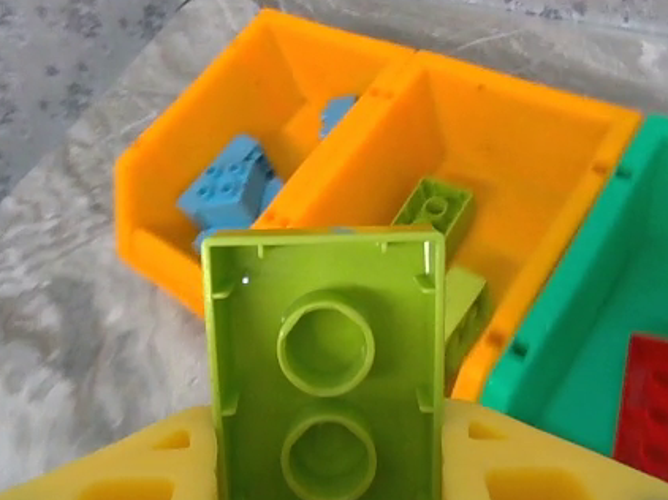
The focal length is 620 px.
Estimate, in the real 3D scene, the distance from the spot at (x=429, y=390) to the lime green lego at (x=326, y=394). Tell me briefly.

About 1.3 cm.

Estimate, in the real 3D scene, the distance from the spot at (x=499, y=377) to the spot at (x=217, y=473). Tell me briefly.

About 17.3 cm.

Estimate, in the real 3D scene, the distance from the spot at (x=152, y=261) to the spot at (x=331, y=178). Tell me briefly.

About 12.9 cm.

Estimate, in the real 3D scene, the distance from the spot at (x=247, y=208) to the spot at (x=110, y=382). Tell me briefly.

About 13.7 cm.

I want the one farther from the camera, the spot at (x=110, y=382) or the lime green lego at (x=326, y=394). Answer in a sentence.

The spot at (x=110, y=382) is further.

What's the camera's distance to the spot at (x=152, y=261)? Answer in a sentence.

That's 36.3 cm.

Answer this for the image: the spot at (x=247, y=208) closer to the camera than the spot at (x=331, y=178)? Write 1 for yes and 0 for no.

0

